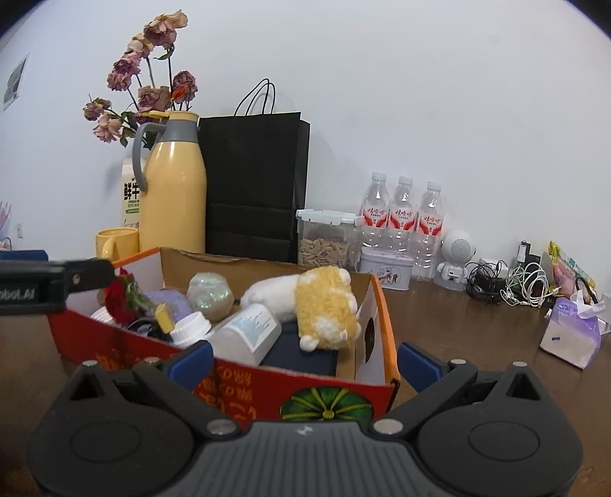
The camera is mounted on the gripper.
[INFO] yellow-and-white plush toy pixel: (317, 301)
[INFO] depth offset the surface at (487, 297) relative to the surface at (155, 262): 14.0 cm
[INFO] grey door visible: No
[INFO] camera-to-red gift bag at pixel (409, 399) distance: Can't see any red gift bag
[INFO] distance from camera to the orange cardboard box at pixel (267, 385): 16.0 cm
